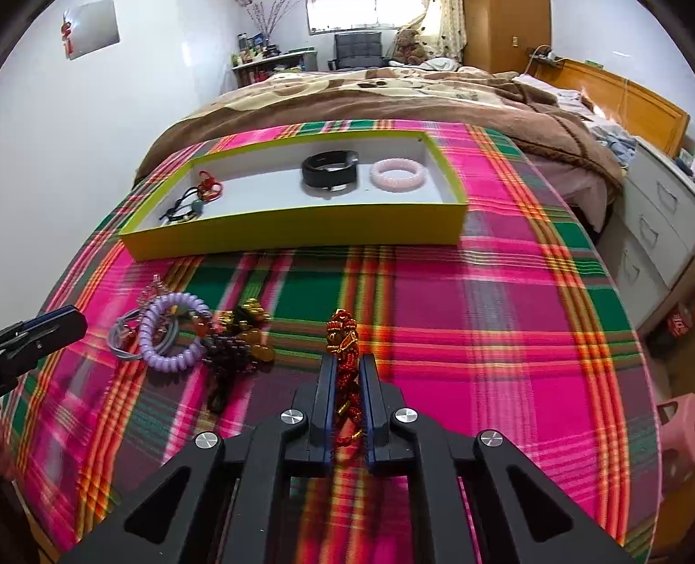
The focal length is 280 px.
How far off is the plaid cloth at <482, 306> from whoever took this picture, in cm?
14.4 centimeters or so.
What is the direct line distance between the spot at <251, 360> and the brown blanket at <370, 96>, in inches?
Best guess: 35.8 inches.
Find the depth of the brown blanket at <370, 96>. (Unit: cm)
About 75.5 centimeters from the camera.
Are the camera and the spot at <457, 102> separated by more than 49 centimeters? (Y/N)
Y
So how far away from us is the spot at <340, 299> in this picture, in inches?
Roughly 6.1 inches from the viewpoint.
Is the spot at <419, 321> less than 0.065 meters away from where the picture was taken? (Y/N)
N
